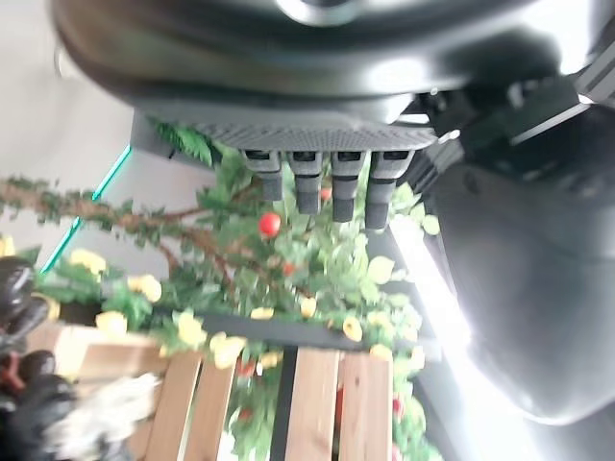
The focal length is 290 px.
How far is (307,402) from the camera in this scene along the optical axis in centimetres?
40.2

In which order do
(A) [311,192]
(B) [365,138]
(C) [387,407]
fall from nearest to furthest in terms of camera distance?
(B) [365,138] → (A) [311,192] → (C) [387,407]

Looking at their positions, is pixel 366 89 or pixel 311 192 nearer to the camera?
pixel 366 89

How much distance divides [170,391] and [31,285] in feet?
1.354

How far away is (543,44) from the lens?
43 millimetres

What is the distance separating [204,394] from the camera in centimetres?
57.3

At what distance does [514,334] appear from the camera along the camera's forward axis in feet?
0.261

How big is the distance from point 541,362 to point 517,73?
7.1cm

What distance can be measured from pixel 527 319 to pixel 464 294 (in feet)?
0.053

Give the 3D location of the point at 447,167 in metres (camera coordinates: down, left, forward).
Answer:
(-0.018, -0.029, 0.069)

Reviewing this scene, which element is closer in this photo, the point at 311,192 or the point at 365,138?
the point at 365,138

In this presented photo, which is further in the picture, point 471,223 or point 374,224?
point 374,224

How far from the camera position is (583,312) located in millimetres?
62

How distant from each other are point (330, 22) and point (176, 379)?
0.673m

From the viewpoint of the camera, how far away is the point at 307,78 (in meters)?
0.045

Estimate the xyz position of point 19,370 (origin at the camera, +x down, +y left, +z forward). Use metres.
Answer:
(0.090, 0.214, 0.200)

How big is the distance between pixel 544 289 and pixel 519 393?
45mm

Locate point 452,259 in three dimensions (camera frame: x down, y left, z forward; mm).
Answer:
(5, -38, 84)

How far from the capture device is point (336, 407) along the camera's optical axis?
1.363 ft

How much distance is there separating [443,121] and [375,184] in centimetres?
8.7

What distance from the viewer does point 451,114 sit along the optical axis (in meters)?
0.060

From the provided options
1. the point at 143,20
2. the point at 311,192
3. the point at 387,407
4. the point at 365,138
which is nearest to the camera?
the point at 143,20

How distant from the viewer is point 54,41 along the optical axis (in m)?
1.295
